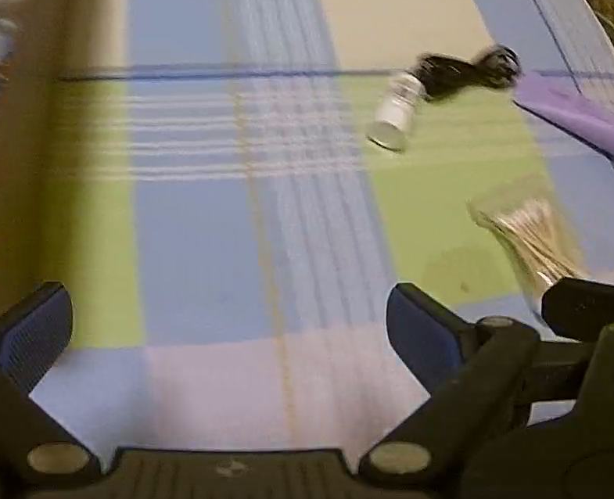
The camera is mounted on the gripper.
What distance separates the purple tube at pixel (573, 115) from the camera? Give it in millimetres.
417
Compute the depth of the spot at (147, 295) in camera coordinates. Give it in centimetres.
30.0
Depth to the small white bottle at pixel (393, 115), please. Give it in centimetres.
36.1
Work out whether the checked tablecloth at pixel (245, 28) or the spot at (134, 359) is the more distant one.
checked tablecloth at pixel (245, 28)
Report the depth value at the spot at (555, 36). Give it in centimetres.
47.4
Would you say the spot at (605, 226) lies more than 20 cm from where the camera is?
yes
